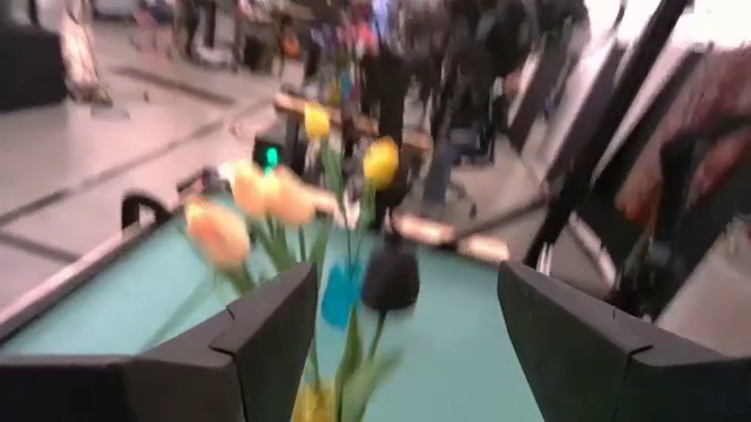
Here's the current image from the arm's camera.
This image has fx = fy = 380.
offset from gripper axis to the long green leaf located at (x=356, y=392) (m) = 0.033 left; 0.249 down
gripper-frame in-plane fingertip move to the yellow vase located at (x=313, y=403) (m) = 0.074 left; 0.248 down
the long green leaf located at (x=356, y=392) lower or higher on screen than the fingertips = lower
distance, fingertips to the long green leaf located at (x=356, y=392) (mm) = 325
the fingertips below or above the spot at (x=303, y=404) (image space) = above
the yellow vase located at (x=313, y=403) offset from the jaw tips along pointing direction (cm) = 19.0
